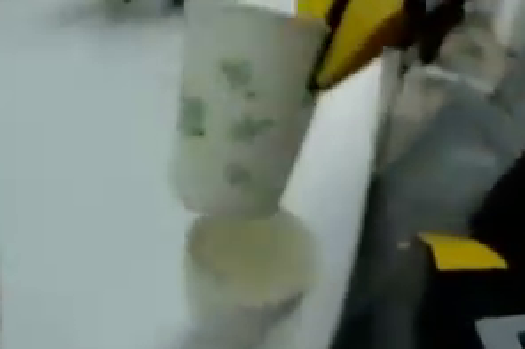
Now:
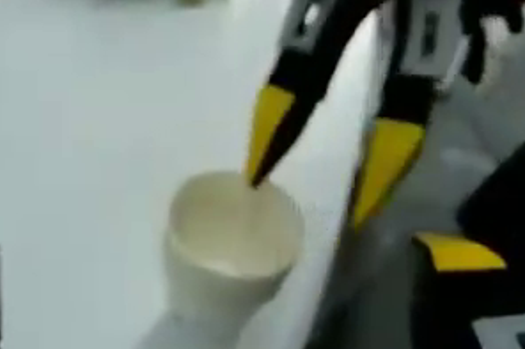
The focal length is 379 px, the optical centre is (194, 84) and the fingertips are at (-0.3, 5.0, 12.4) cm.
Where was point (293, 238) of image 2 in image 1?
[311, 253]
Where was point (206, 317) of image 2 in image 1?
[228, 331]
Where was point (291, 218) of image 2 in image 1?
[308, 237]
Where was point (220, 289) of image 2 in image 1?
[241, 304]
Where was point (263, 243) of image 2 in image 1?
[281, 259]
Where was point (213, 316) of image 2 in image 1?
[235, 329]
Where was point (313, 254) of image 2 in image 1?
[332, 266]
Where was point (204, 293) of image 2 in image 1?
[225, 308]
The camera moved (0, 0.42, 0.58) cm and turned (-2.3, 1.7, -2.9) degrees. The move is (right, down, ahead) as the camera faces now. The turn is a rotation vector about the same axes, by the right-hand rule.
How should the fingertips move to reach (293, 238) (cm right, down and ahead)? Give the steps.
In image 1: (311, 253)
Lens distortion: too large to triangulate
Depth ≈ 17.8 cm
Right of the camera ≈ 5.1 cm
Down from the camera ≈ 7.9 cm
From the fingertips = (right, down, depth) - fingertips = (5.1, 7.9, 17.8) - (-0.3, 5.0, 12.4) = (5.4, 2.9, 5.4) cm
Would closing now pinch that exact spot? no
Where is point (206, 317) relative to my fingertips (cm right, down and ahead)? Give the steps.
In image 1: (228, 331)
Lens distortion: too large to triangulate
Depth ≈ 18.1 cm
Right of the camera ≈ 0.7 cm
Down from the camera ≈ 12.9 cm
From the fingertips = (right, down, depth) - fingertips = (0.7, 12.9, 18.1) - (-0.3, 5.0, 12.4) = (1.0, 7.9, 5.7) cm
Would closing now pinch that exact spot? no
